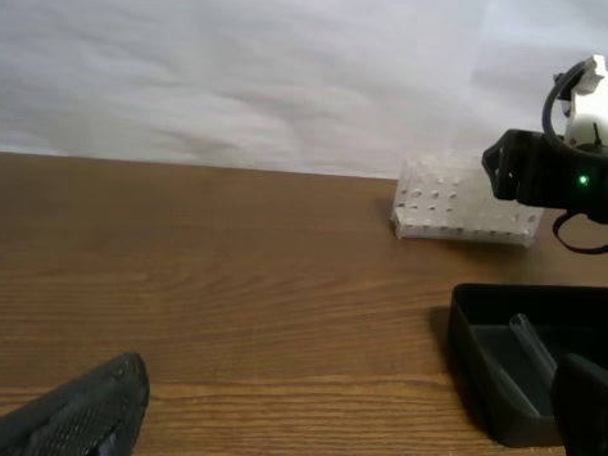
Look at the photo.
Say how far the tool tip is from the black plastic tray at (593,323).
38.7 centimetres.
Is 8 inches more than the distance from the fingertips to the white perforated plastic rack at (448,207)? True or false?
False.
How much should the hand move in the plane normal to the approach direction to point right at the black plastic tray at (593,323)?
22.1 centimetres right and 18.7 centimetres down.
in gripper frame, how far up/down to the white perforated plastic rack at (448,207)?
12.6 centimetres down.
